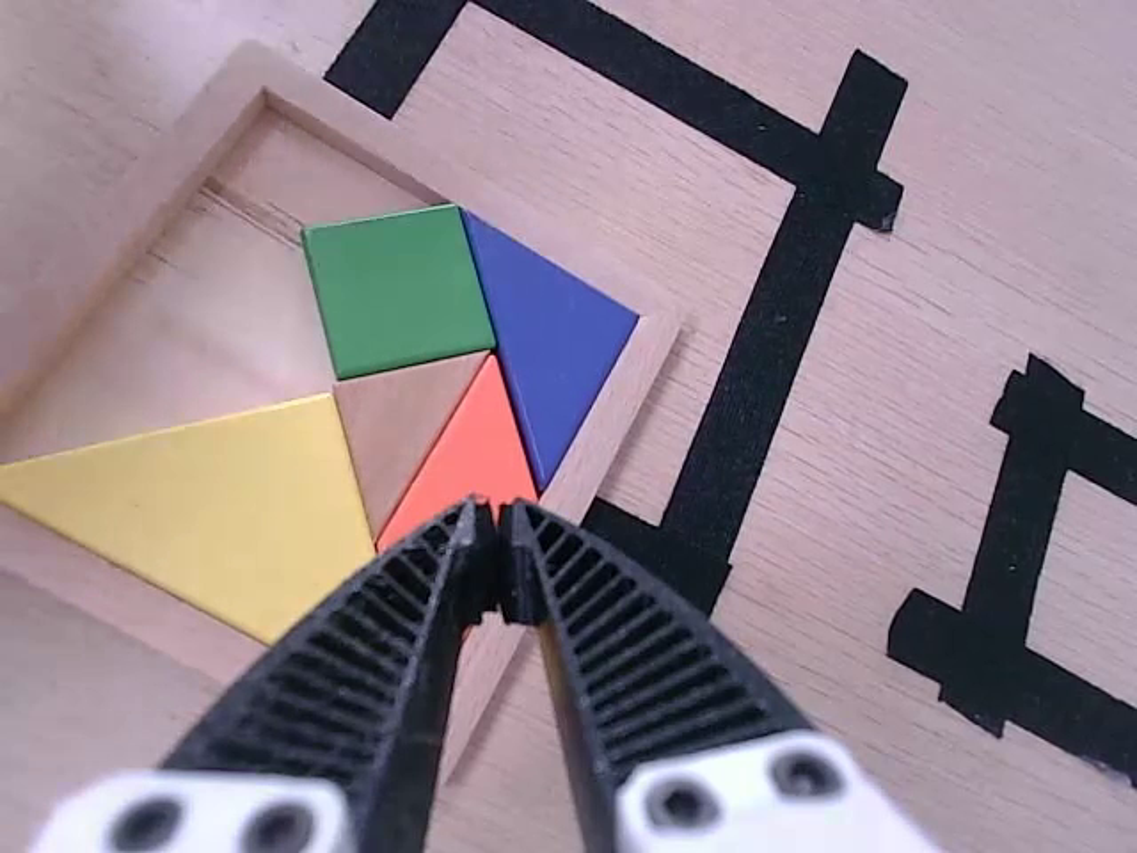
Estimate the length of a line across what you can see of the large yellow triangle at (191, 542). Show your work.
Actual size ≈ 3.7 cm
Opposite edges: (166, 429), (206, 611)
Size in the image = √((206 - 166)² + (611 - 429)²) = 186 px
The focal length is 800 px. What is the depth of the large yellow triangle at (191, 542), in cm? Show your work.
Depth = focal length · actual size / size in the image = 800 · 3.7 / 186 = 15.9 cm
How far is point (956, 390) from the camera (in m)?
0.214
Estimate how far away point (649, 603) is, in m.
0.103
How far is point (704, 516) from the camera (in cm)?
19.0
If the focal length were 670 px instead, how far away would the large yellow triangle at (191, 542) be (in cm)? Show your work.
Depth = focal length · actual size / size in the image = 670 · 3.7 / 186 = 13.3 cm
